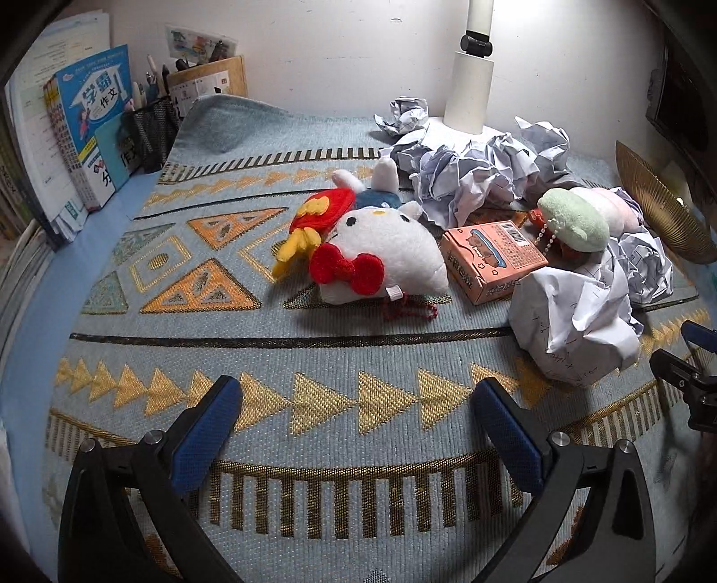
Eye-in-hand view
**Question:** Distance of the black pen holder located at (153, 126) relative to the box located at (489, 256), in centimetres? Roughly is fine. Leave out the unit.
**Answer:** 39

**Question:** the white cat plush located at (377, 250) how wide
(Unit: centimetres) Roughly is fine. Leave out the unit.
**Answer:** 6

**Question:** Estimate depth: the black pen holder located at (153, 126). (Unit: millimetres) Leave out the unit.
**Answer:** 225

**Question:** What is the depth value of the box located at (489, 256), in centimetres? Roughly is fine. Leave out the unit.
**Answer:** 13

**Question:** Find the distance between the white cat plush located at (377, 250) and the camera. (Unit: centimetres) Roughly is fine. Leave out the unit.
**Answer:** 11

